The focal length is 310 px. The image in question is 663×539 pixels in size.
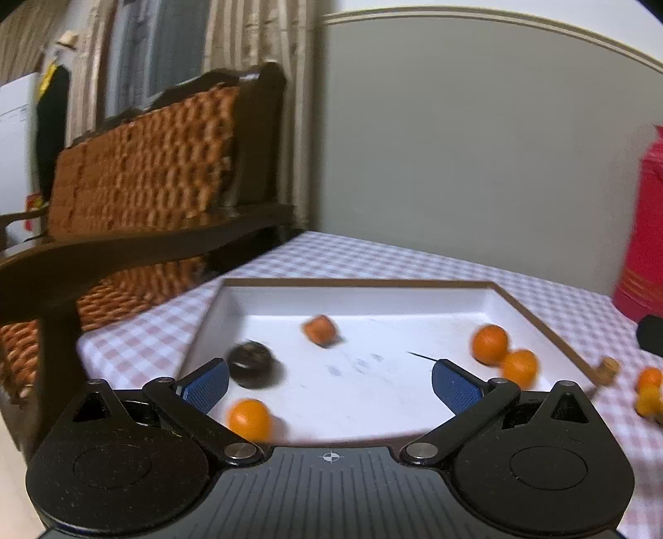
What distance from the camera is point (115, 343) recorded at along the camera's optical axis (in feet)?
0.88

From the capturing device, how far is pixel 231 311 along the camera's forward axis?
1.063ft

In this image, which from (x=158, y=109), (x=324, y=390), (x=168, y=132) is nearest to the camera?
(x=324, y=390)

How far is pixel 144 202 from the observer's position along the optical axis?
0.67 meters

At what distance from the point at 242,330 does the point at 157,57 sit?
1.43 metres

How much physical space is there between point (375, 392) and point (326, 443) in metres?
0.07

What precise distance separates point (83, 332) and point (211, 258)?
313 mm

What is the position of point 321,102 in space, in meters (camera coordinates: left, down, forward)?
(0.022, -0.427, 0.632)

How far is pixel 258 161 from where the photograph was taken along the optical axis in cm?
60.8

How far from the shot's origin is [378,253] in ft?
1.92

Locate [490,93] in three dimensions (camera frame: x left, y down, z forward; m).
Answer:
(-0.313, -0.378, 0.465)

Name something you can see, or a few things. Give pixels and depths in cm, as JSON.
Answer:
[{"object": "small reddish-orange fruit", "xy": [320, 329], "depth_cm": 28.5}, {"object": "orange", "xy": [250, 418], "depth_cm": 17.6}, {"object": "wicker chair", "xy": [141, 174], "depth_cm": 68.9}, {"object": "white tray", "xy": [364, 286], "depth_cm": 34.0}, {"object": "dark round fruit", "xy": [250, 364], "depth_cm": 22.8}]

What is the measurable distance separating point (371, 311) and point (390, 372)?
0.319 feet

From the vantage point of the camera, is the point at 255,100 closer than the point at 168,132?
Yes

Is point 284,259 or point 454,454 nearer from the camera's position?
point 454,454

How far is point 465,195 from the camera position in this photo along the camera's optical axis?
0.56 metres

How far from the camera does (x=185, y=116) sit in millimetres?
599

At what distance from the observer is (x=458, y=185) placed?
56.4 centimetres
